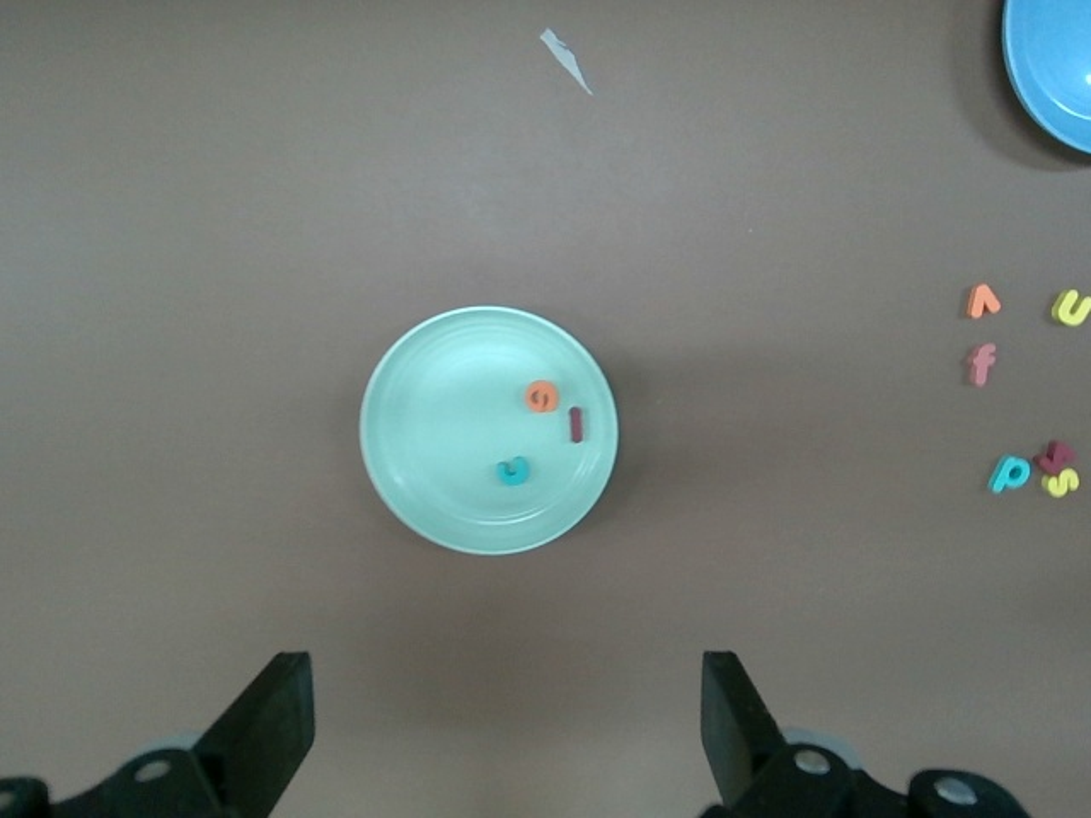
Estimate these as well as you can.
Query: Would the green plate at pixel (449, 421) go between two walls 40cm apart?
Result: Yes
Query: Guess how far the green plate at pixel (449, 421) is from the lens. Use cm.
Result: Approx. 52.5cm
